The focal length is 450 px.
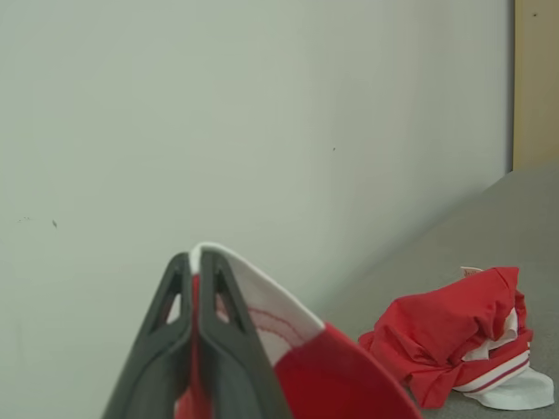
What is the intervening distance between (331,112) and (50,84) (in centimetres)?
54.9

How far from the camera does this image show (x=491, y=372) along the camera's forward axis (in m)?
0.50

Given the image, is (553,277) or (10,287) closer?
(10,287)

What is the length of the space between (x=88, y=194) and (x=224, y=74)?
0.29m

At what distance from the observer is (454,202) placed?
1.39 m

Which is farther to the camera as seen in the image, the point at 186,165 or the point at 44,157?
the point at 186,165

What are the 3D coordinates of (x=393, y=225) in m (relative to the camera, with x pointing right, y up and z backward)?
(0.268, -0.043, -1.133)

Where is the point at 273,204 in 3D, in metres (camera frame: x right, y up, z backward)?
(-0.013, 0.007, -0.803)

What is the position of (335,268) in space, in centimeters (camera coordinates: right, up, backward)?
(11.7, -12.8, -97.2)

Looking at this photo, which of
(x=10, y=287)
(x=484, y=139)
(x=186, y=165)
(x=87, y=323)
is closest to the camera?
(x=10, y=287)

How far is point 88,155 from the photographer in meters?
0.53

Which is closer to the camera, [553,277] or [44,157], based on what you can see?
[44,157]

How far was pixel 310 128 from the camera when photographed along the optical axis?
0.86 metres

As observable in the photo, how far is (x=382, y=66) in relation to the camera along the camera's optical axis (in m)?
1.01

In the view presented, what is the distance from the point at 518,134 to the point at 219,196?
1.12 metres

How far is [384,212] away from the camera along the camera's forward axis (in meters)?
1.10

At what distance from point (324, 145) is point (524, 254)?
1.263 ft

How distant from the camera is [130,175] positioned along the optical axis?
580 millimetres

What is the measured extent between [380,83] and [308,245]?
0.39m

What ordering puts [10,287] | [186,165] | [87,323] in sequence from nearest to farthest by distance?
[10,287] → [87,323] → [186,165]

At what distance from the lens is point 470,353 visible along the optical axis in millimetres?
516

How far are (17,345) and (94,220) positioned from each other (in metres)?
0.18

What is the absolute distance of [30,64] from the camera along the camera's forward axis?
467 mm
